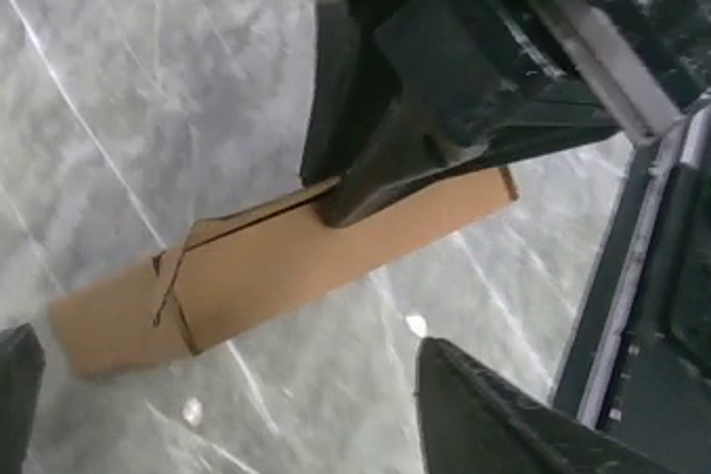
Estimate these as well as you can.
Q: how far in front of the tool tip is the sharp brown cardboard paper box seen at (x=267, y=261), along the approach
A: Still 4.9 cm.
Q: What's the sideways correction so the jaws line up with the sharp brown cardboard paper box?
A: Best guess: 0.8 cm to the right.
